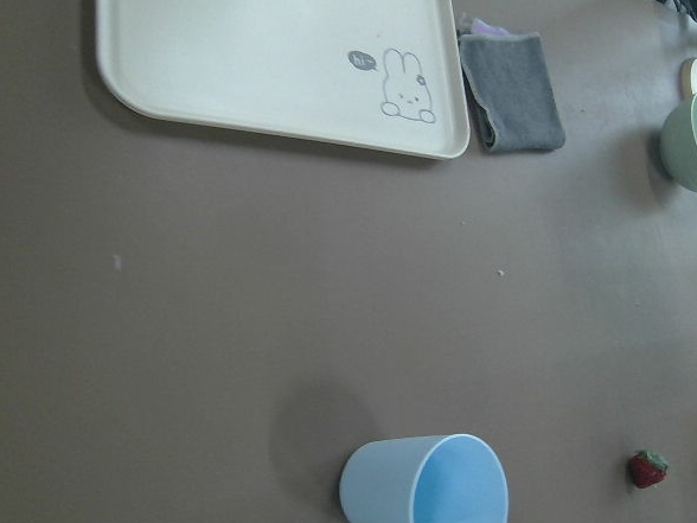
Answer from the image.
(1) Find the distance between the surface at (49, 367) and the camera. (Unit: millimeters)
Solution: Roughly 276mm
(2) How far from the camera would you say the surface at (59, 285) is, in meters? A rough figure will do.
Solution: Roughly 0.29m
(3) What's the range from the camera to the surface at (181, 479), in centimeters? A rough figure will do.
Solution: Roughly 30cm
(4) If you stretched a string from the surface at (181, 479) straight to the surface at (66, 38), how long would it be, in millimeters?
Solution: Roughly 258mm
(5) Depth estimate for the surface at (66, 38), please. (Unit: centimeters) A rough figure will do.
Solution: Roughly 31cm
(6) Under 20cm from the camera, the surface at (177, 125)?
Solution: No
